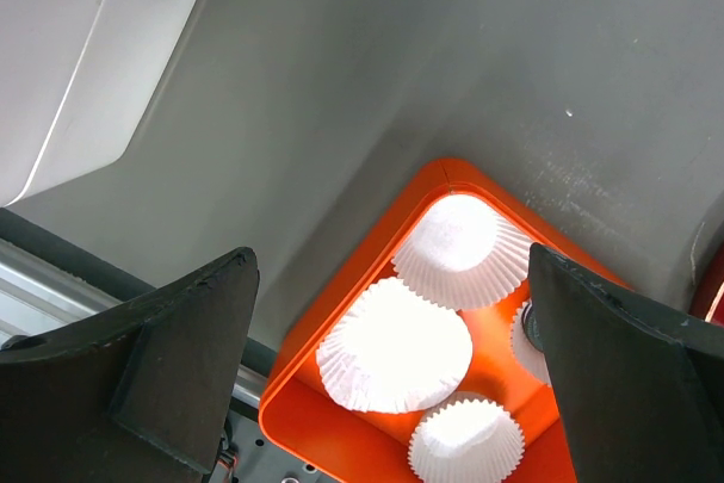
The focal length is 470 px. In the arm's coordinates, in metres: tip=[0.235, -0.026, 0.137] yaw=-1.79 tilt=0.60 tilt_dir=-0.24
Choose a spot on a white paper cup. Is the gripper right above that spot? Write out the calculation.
White paper cup: pixel (396, 354)
Going straight down, the gripper lands at: (390, 172)
Offset right in the image ≈ 0.003 m
Offset up in the image ≈ -0.116 m
Image right, in the arm's axes = (cos(yaw), sin(yaw)) = (cos(-1.79), sin(-1.79)) = (-0.217, -0.976)
Image up, in the arm's axes = (-sin(yaw), cos(yaw)) = (0.976, -0.217)
Move = offset right × image right + offset up × image up = 0.003 × (-0.217, -0.976) + (-0.116) × (0.976, -0.217) = (-0.114, 0.022) m
Goal = tip + move = (0.235, -0.026) + (-0.114, 0.022) = (0.121, -0.004) m
Distance to move = √((-0.114)² + 0.022²) = 0.116 m
Lined up (within 0.02 m)? 0.116 ≥ 0.02, so no
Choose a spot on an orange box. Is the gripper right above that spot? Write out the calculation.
Orange box: pixel (353, 446)
Going straight down, the gripper lands at: (390, 172)
Offset right in the image ≈ -0.024 m
Offset up in the image ≈ -0.172 m
Image right, in the arm's axes = (cos(yaw), sin(yaw)) = (cos(-1.79), sin(-1.79)) = (-0.217, -0.976)
Image up, in the arm's axes = (-sin(yaw), cos(yaw)) = (0.976, -0.217)
Move = offset right × image right + offset up × image up = -0.024 × (-0.217, -0.976) + (-0.172) × (0.976, -0.217) = (-0.163, 0.061) m
Goal = tip + move = (0.235, -0.026) + (-0.163, 0.061) = (0.072, 0.035) m
Distance to move = √((-0.163)² + 0.061²) = 0.174 m
Lined up (within 0.02 m)? 0.174 ≥ 0.02, so no
